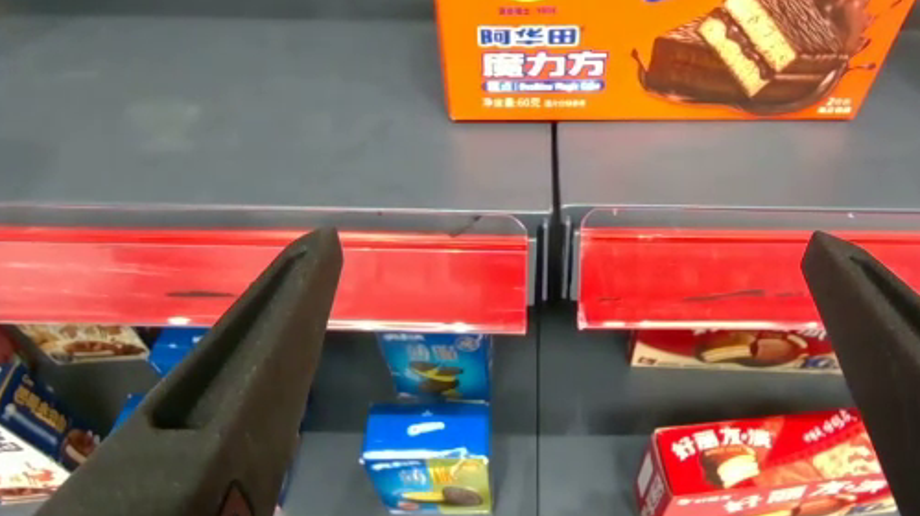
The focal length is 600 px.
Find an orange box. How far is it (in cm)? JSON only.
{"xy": [686, 19], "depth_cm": 23.2}
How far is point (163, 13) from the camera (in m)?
0.321
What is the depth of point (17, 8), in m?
0.322
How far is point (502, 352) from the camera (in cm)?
66.1
